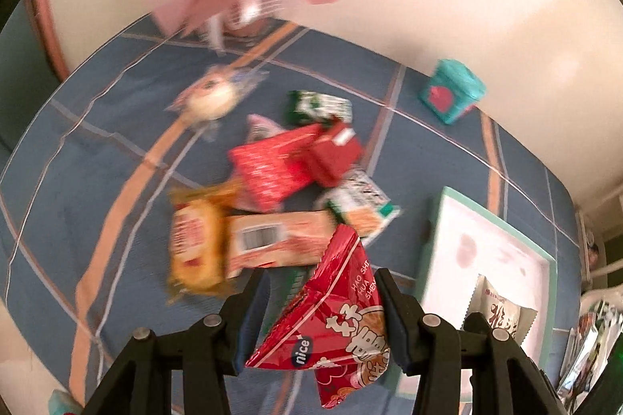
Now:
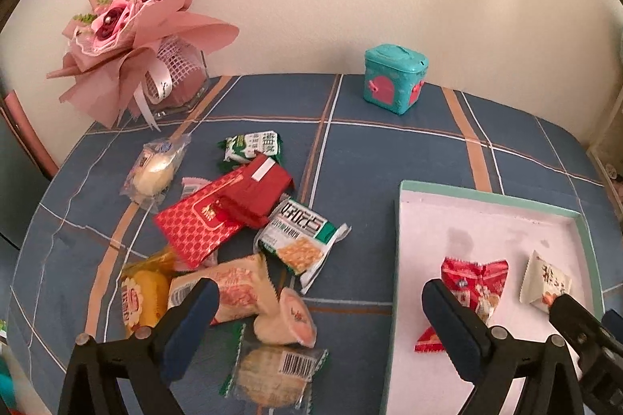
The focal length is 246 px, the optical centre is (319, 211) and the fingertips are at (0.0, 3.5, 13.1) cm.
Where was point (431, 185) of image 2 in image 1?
[463, 196]
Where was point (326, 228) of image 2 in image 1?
[388, 205]
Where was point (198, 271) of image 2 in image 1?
[268, 215]
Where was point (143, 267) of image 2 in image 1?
[207, 198]
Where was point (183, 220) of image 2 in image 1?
[261, 160]
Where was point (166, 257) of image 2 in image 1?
[231, 192]
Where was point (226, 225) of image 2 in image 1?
[298, 176]
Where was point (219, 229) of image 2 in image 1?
[292, 178]
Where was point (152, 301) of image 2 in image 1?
[213, 237]
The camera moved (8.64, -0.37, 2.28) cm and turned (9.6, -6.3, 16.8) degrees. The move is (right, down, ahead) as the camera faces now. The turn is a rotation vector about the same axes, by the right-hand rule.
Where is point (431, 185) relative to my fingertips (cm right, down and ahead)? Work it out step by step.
Same point in image 1: (463, 196)
Lens distortion: too large to triangulate
Depth ≈ 21.9 cm
Right of the camera ≈ 10.8 cm
Down from the camera ≈ -2.5 cm
Offset = (right, down, depth) − fingertips = (10.8, -2.5, 21.9) − (0.0, 3.5, 13.1) = (10.8, -6.0, 8.8) cm
Is that point where the fingertips would close? no
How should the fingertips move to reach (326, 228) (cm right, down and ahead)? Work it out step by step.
Same point in image 1: (388, 205)
Lens distortion: small
Corrected for the turn = (388, 205) rotated by (-9.6, 6.3, -16.8) degrees = (419, 222)
Shift in x = 419 − 326 = 93 px
Pixels from centre = 419 − 319 = 100 px
Depth = (focal length × move right − pixels from centre × move ahead) / shift = (246 × 8.64 − 100 × 2.28) / 93 = (2125.44 − 228) / 93 = 1897.44 / 93 = 20.4 cm
Right of the camera = (x − centre x) × depth / focal length = (326 − 319) × 20.4 / 246 = 0.6 cm
Down from the camera = (y − centre y) × depth / focal length = (228 − 211) × 20.4 / 246 = 1.4 cm
Offset = (right, down, depth) − fingertips = (0.6, 1.4, 20.4) − (0.0, 3.5, 13.1) = (0.6, -2.1, 7.3) cm
Is that point where the fingertips would close? no
